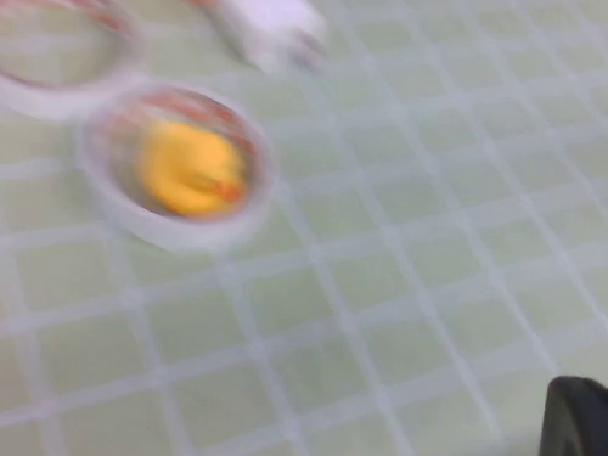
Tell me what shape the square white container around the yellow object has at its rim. The white container isn't square; its rim is round.
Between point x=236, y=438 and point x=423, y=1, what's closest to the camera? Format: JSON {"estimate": "point x=236, y=438"}
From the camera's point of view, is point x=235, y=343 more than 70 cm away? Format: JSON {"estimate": false}
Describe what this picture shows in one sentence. A blurry view of a pale green surface with a grid of whitish lines, with a yellow object that looks like a rubber duck in a small round white bowl, part of another round white-rimmed item and a white object near the top, and a dark gripper tip at the lower right.
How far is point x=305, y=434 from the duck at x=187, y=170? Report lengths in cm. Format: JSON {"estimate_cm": 13.4}
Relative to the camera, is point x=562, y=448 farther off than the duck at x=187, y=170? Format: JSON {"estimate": false}
